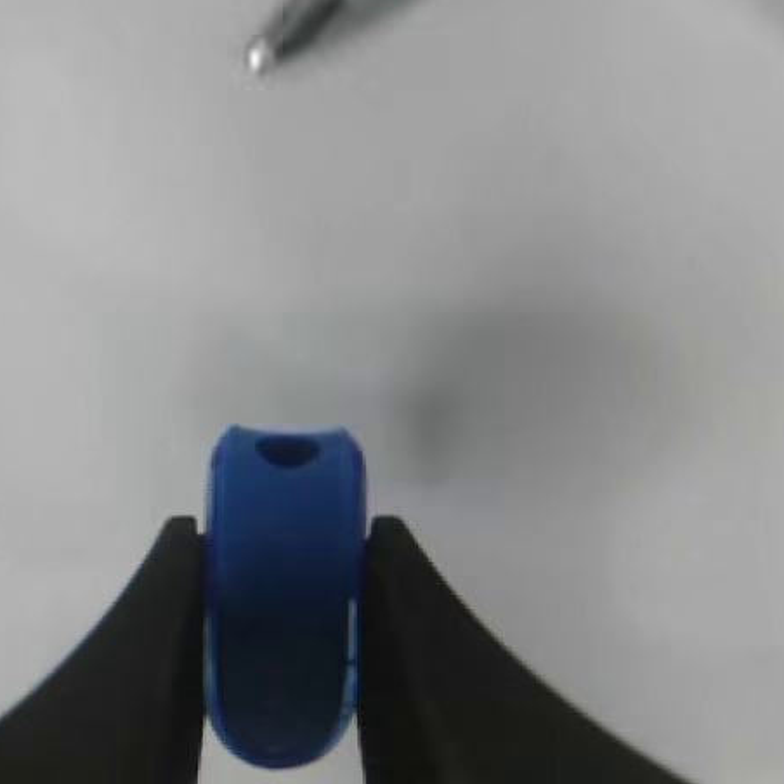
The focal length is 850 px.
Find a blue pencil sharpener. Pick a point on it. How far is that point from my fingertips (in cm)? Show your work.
Where the fingertips would meet: at (278, 541), depth ≈ 12.1 cm
Blue pencil sharpener: at (278, 476), depth ≈ 10.6 cm
Forward = object depth - fingertip depth = 10.6 - 12.1 = -1.5 cm
Right of the fingertips ≈ 0.0 cm
Down from the fingertips ≈ -1.1 cm
Total distance = sqrt(forward^2 + right^2 + down^2) = sqrt((-1.5)^2 + 0.0^2 + (-1.1)^2) = 1.9 cm
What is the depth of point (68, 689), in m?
0.08
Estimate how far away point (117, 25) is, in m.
0.13
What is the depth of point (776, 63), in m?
0.12
